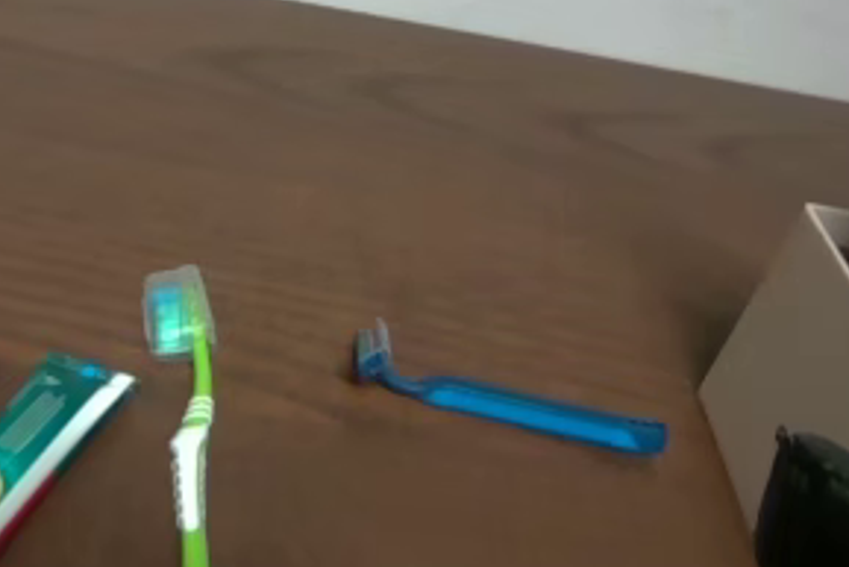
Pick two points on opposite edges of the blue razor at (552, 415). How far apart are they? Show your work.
Real size ≈ 11.1 cm
Edges: (357, 345), (658, 454)
Size in the image = √((658 − 357)² + (454 − 345)²) = 320 px
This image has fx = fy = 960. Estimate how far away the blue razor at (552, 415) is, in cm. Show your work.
Distance = focal length × real size ÷ size in the image = 960 × 11.1 ÷ 320 = 33.3 cm
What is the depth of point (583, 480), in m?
0.322
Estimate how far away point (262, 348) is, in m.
0.349
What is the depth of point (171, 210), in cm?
40.9
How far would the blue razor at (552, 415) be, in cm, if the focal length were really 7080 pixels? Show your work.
Distance = focal length × real size ÷ size in the image = 7080 × 11.1 ÷ 320 = 245.6 cm
